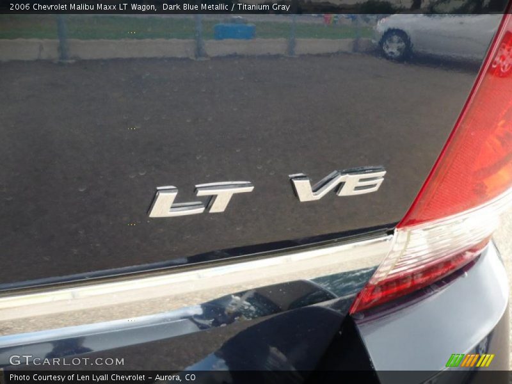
The distance separating pixel [126, 142] and the chrome lt v6 badge at [298, 183] is roughly 15.2 cm.
Comparing pixel [384, 13] and pixel [308, 258], the smaller distance from the camera belongs to pixel [384, 13].
Pixel [308, 258] and pixel [384, 13] sit about 23.2 cm from each other.
Looking through the camera, the chrome lt v6 badge at [298, 183] is about 69.5 cm away.
Pixel [126, 142] has a depth from the camera of 63.2 cm.
